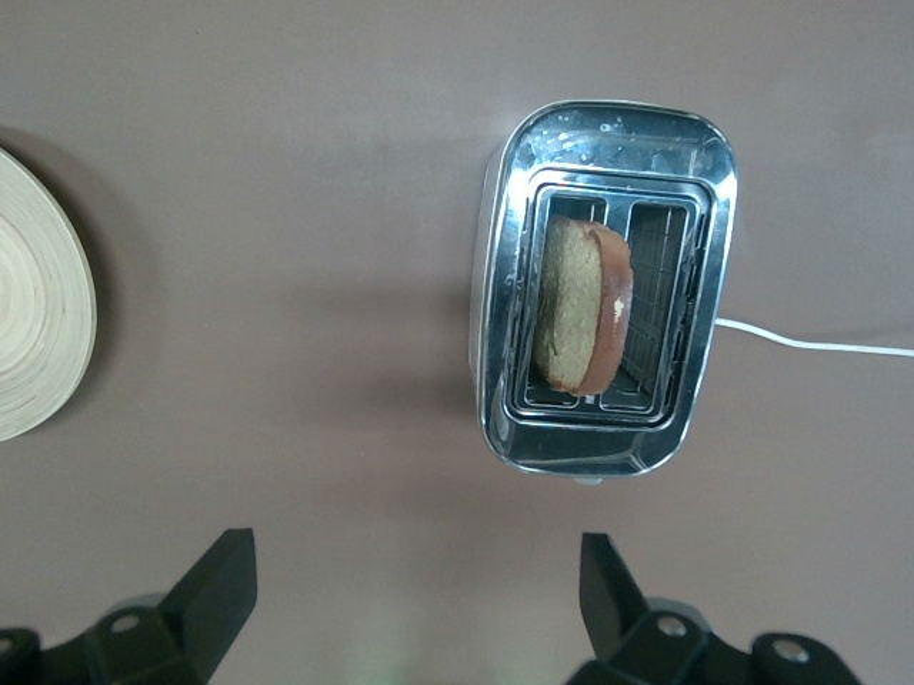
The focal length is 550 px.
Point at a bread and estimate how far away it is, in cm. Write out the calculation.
Pixel: (586, 281)
Opposite edges: (574, 394), (593, 222)
Size in the image = √((593 - 574)² + (394 - 222)²) = 173 px
Physical size ≈ 10.2 cm
Depth = focal length × physical size / size in the image = 550 × 10.2 / 173 = 32.4 cm
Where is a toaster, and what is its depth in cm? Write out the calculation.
Pixel: (643, 170)
Opposite edges: (566, 475), (624, 102)
Size in the image = √((624 - 566)² + (475 - 102)²) = 377 px
Physical size ≈ 24.6 cm
Depth = focal length × physical size / size in the image = 550 × 24.6 / 377 = 35.9 cm
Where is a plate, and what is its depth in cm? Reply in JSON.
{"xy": [49, 317], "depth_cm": 49.3}
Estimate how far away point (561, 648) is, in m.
0.65
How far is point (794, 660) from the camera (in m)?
0.09
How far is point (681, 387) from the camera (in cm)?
37.5
